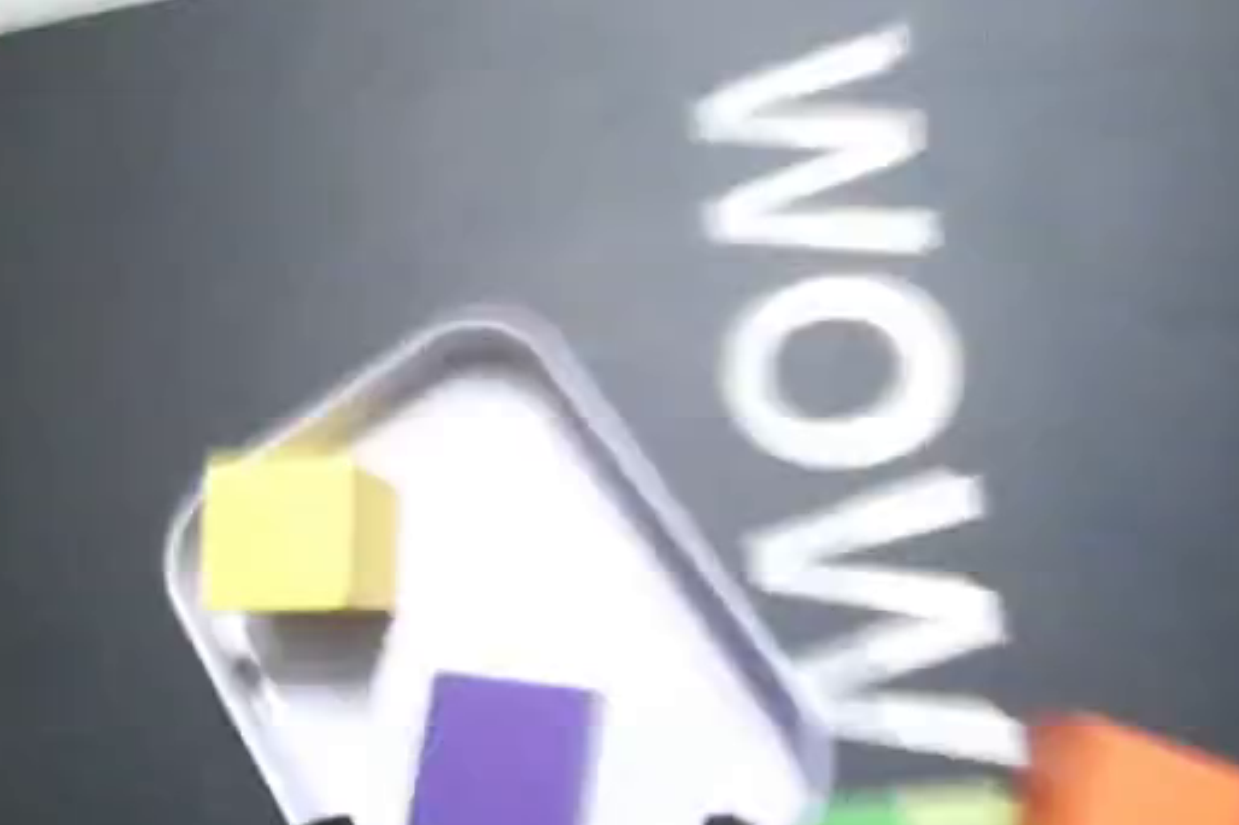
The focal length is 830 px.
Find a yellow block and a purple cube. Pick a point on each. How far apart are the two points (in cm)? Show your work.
Yellow block: at (300, 529), depth ≈ 14.8 cm
Purple cube: at (509, 746), depth ≈ 14.0 cm
Offset in the image plane ≈ 5.2 cm
Depth offset = 14.8 - 14.0 = 0.8 cm
Straight-line distance = √(offset in the image plane² + depth offset²) = √(5.2² + 0.8²) = 5.3 cm
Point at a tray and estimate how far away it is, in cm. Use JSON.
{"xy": [553, 565], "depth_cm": 16.8}
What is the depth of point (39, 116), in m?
0.198
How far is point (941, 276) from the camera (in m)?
0.168
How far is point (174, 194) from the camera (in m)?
0.185
